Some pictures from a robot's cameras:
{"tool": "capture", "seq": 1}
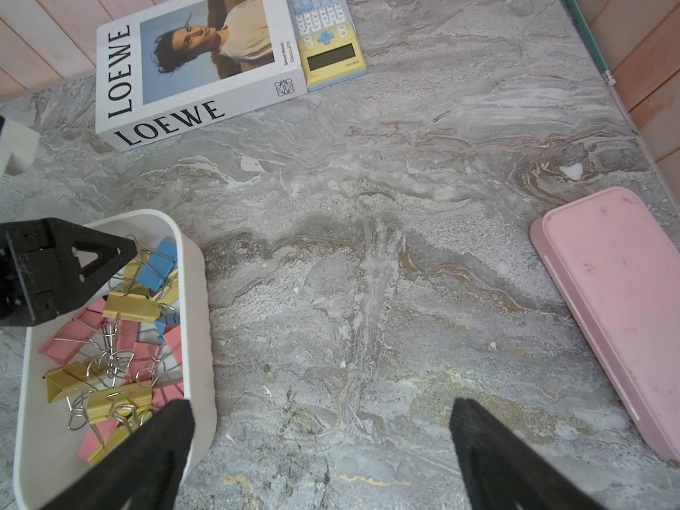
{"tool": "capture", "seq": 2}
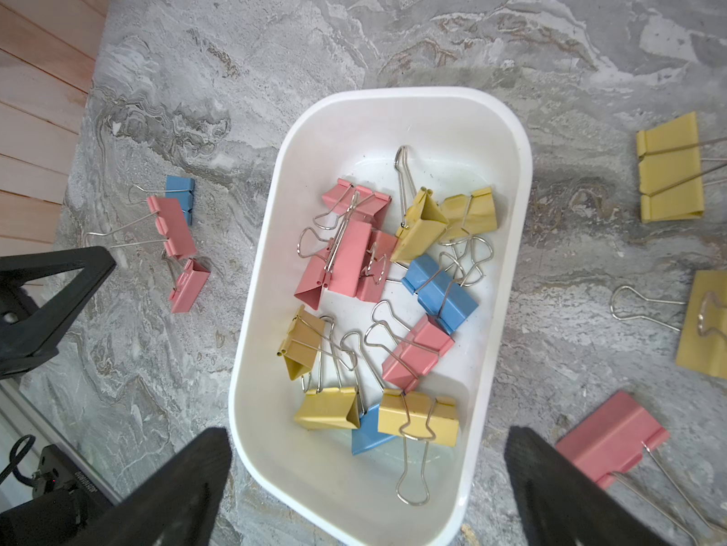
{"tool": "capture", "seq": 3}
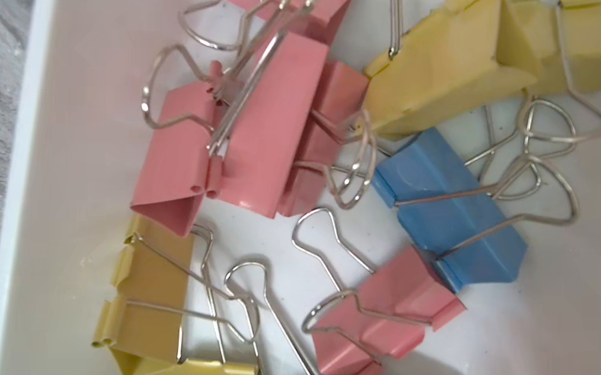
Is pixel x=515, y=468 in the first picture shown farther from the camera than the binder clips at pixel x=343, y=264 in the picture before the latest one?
No.
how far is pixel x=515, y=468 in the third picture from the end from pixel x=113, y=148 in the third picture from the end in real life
Approximately 51.3 centimetres.
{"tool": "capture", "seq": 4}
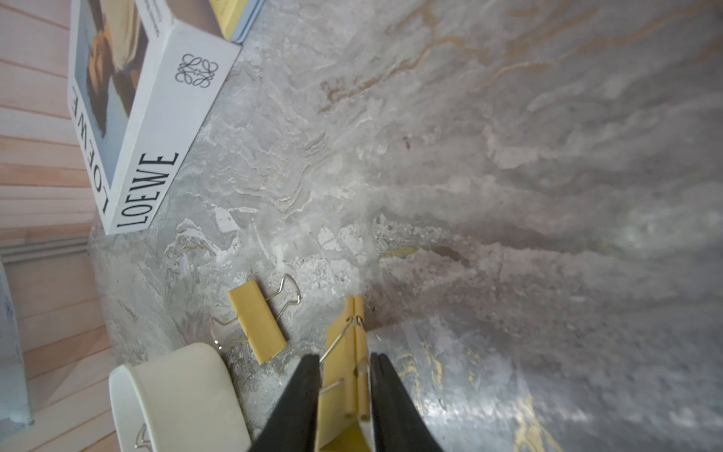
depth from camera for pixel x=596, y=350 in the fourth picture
Approximately 8.0 centimetres.
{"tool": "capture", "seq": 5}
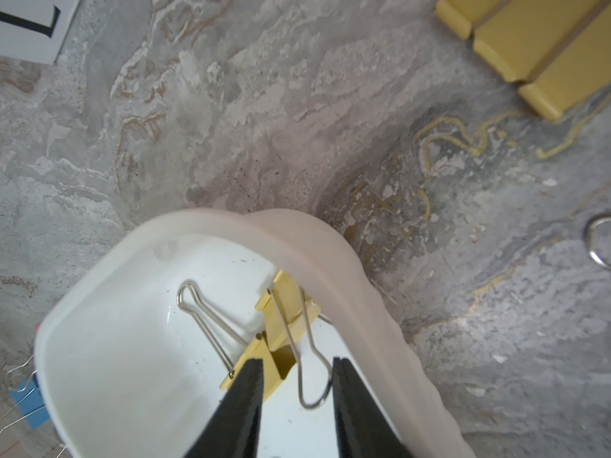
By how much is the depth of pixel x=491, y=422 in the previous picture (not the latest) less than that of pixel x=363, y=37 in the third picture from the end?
4.0 centimetres.
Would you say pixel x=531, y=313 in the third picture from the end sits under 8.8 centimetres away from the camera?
No.
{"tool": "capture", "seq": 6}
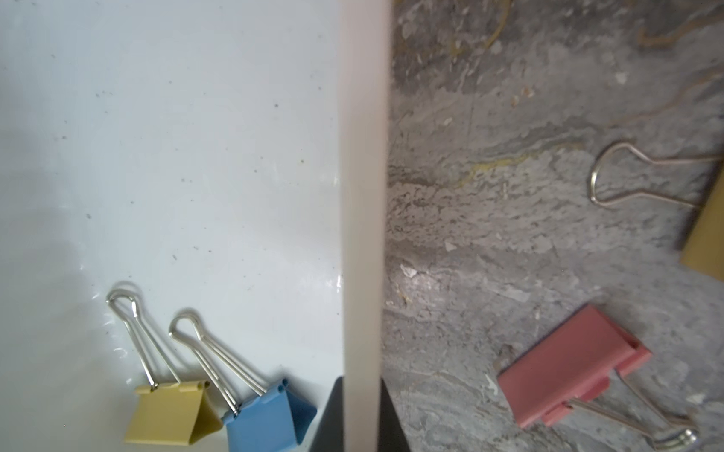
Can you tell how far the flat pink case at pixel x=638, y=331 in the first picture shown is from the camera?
Approximately 25.0 centimetres.
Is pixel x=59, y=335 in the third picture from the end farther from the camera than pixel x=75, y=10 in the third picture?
Yes.
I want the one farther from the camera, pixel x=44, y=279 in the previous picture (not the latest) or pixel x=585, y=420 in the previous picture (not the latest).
Pixel x=44, y=279 in the previous picture (not the latest).
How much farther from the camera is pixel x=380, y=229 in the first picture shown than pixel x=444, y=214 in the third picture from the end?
21.6 centimetres.
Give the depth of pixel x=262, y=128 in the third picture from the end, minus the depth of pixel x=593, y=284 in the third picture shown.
5.1 centimetres.
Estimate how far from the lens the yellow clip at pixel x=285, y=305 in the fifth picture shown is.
Approximately 13.5 centimetres.
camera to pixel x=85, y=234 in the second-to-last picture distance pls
Approximately 19.3 centimetres.
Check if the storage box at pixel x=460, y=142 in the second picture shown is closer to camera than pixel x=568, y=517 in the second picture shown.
No.
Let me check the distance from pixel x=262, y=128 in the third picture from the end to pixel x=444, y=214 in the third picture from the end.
Approximately 12.4 centimetres.
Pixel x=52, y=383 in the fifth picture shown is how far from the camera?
Approximately 11.4 centimetres.
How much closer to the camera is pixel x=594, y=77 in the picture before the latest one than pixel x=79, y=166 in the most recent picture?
5.0 centimetres.
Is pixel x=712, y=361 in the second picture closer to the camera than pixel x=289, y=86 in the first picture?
Yes.
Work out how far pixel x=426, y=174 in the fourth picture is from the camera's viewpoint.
Approximately 10.5 centimetres.
